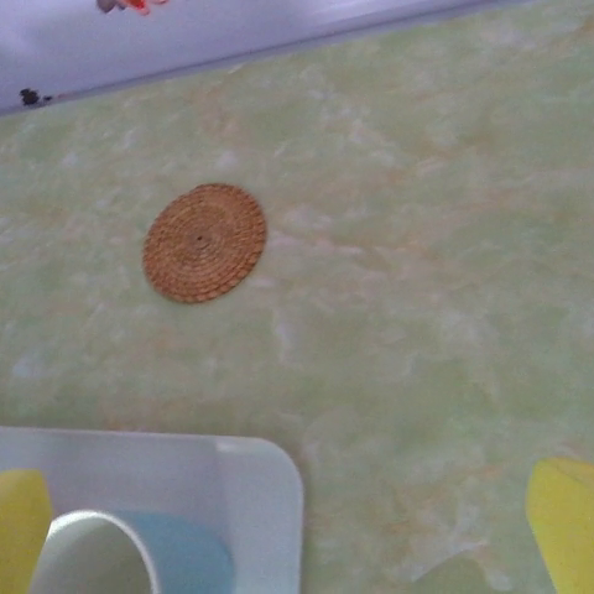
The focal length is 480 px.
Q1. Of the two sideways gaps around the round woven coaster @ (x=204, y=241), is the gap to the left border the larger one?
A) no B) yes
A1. A

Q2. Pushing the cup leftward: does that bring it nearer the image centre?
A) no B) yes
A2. A

